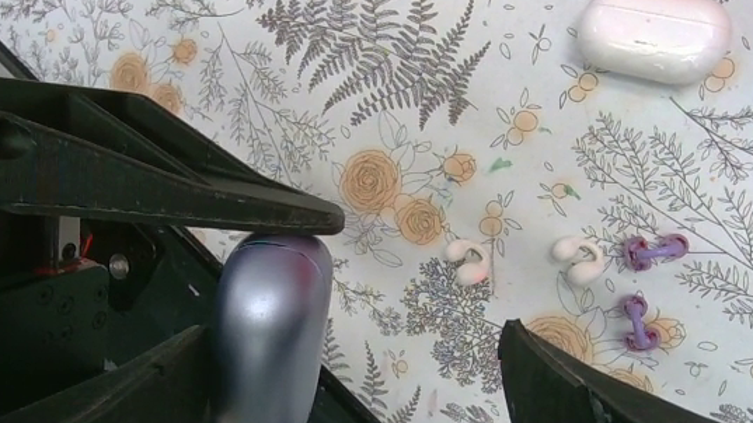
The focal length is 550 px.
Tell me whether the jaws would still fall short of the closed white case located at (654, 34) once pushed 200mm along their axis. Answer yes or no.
No
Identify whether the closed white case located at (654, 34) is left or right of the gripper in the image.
right
